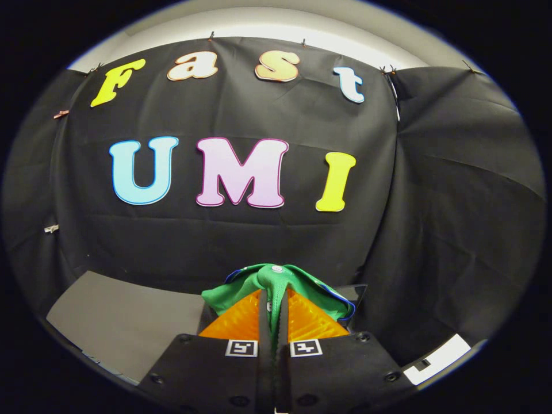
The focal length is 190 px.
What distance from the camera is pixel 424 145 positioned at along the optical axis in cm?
67.2

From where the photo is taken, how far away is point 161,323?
1.370ft

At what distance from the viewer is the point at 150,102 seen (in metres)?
0.58

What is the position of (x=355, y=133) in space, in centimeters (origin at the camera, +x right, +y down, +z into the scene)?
(39.8, -42.8, 82.4)

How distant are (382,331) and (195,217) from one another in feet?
4.14

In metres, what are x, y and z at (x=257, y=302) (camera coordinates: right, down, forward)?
(-0.013, 0.077, 0.117)

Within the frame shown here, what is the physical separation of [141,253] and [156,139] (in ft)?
2.08

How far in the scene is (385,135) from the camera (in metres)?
0.86

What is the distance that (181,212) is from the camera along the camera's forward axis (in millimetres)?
756

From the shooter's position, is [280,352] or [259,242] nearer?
[280,352]

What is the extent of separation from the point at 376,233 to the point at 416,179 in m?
0.44

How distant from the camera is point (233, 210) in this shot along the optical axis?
0.80 meters

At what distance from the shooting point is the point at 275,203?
2.733 ft

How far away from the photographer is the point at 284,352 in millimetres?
60

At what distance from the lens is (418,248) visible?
0.70 meters

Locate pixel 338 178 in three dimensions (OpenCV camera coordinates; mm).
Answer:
(302, -159, 865)

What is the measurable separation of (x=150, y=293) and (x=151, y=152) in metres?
0.67

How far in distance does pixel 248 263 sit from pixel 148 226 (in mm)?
529

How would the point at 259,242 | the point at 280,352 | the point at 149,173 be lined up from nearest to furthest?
the point at 280,352 → the point at 149,173 → the point at 259,242

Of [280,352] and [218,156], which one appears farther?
[218,156]

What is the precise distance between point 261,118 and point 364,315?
1.40m

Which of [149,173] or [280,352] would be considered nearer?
[280,352]

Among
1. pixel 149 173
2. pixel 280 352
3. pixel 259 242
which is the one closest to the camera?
pixel 280 352
